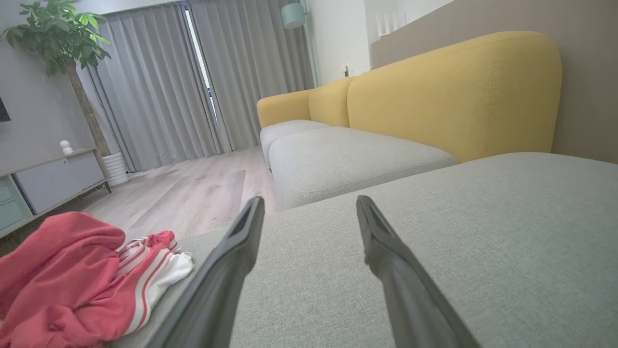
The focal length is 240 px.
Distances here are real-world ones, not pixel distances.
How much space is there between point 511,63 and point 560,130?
1.051 ft

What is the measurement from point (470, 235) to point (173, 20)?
13.074ft

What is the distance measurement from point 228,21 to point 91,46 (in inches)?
63.67

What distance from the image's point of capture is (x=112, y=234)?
301mm

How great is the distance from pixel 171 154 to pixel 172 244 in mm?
3583

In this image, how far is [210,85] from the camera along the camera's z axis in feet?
10.855

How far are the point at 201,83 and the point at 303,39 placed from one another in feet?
5.232

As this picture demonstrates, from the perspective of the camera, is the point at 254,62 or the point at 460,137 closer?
the point at 460,137

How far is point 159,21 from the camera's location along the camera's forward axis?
293.6 cm

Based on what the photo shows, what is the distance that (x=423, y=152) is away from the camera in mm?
769

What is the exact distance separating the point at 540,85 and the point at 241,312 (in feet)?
3.134

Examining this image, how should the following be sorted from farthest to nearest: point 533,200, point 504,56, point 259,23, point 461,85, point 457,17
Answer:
point 259,23
point 457,17
point 461,85
point 504,56
point 533,200

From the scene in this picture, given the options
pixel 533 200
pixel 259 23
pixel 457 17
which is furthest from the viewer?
pixel 259 23

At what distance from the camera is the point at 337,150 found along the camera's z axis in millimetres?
907

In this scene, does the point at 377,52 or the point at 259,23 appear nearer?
the point at 377,52

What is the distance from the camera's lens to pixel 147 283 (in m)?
0.284

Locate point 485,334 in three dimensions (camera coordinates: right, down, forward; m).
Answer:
(0.145, 0.123, 0.187)

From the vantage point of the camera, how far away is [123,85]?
3052mm

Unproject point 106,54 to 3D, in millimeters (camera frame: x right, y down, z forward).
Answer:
(-2136, -1374, 2376)

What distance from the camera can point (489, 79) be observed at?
652 millimetres

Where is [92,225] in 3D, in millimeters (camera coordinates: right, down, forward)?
(-266, 51, 280)

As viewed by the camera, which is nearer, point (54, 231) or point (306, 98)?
point (54, 231)

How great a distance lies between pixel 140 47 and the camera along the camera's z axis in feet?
9.760
